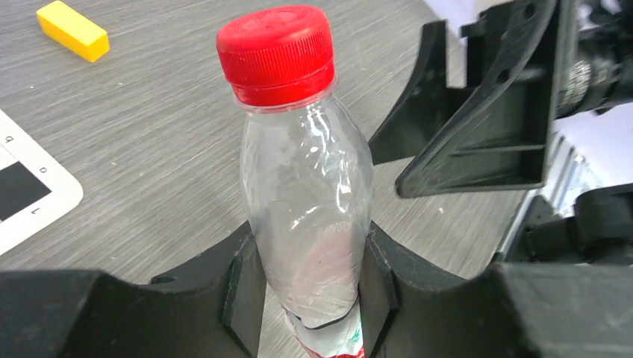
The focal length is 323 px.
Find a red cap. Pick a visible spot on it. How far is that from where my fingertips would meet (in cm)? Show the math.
Where the fingertips would meet: at (308, 219), depth ~ 14.9 cm
Red cap: at (277, 53), depth ~ 7.8 cm
Forward = object depth - fingertip depth = 7.8 - 14.9 = -7.1 cm
Right of the fingertips ~ -0.6 cm
Down from the fingertips ~ -4.9 cm
Total distance = sqrt(forward**2 + right**2 + down**2) = sqrt((-7.1)**2 + (-0.6)**2 + (-4.9)**2) = 8.6 cm
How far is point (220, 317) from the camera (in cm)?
6.9
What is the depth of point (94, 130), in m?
0.29
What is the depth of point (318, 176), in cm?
9.7
